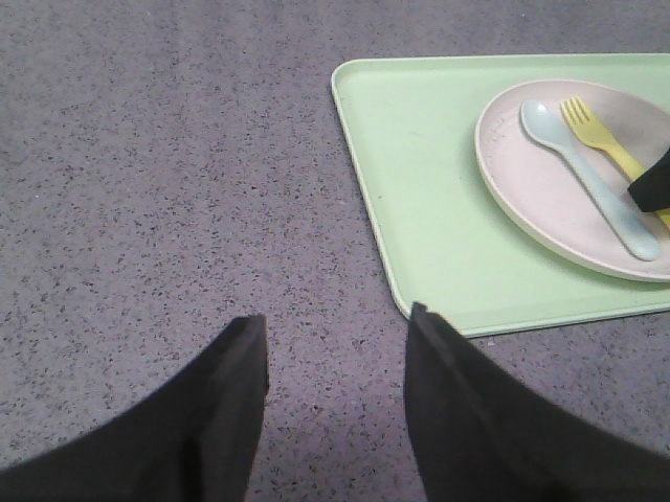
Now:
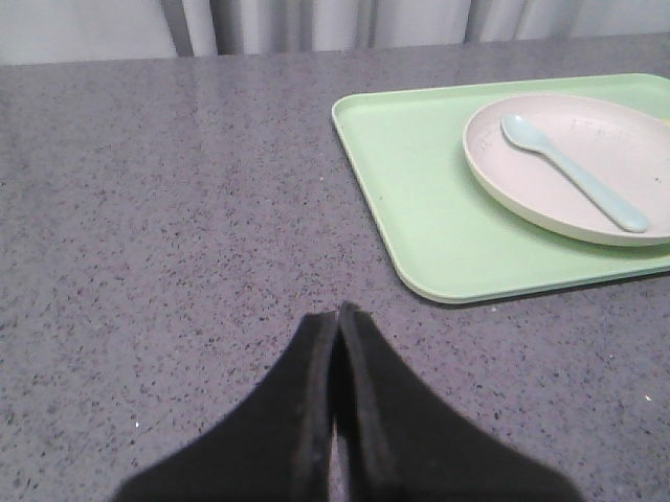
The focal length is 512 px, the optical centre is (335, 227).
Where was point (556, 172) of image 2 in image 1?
[569, 176]
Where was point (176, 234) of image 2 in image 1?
[152, 229]
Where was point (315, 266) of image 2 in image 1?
[305, 278]
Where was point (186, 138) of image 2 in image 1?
[166, 101]
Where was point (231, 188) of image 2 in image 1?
[215, 172]
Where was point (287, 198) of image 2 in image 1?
[277, 189]
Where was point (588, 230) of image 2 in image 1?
[600, 263]
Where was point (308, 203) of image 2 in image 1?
[300, 197]
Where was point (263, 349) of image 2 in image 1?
hidden
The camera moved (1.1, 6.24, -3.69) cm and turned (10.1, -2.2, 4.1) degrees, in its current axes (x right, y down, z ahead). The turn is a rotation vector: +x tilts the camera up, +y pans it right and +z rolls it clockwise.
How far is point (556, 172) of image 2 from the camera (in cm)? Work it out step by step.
In image 1: (569, 176)
Lens distortion: small
Without the rotation = (569, 176) rotated by (-10.1, 2.2, -4.1) degrees = (591, 249)
Disparity in y = 249 - 172 = 77 px
Pixels from centre = 249 - 227 = 22 px
Depth = (focal length * move down - pixels from centre * move ahead) / disparity = (512 * 6.24 - 22 * (-3.69)) / 77 = (3194.88 - (-81.18)) / 77 = 3276.06 / 77 = 42.5 cm
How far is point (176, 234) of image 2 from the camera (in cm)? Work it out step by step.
In image 1: (152, 229)
Lens distortion: small
Without the rotation = (152, 229) rotated by (-10.1, 2.2, -4.1) degrees = (175, 332)
Disparity in y = 332 - 234 = 98 px
Pixels from centre = 332 - 227 = 105 px
Depth = (focal length * move down - pixels from centre * move ahead) / disparity = (512 * 6.24 - 105 * (-3.69)) / 98 = (3194.88 - (-387.45)) / 98 = 3582.33 / 98 = 36.6 cm
